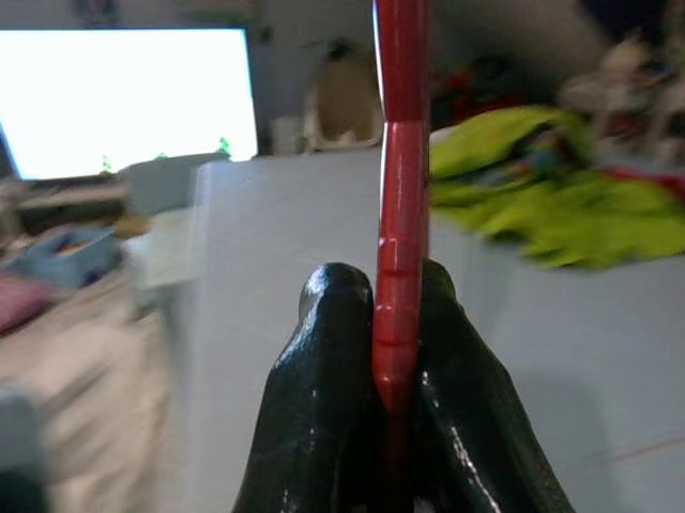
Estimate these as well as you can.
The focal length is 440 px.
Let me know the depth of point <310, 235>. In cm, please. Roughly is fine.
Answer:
about 44 cm
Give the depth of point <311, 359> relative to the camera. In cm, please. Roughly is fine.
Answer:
about 6 cm
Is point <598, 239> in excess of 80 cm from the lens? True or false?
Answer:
false
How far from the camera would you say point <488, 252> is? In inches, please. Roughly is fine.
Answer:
about 16 in
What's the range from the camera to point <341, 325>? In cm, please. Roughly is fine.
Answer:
about 7 cm
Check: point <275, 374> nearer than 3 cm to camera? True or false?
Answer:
false
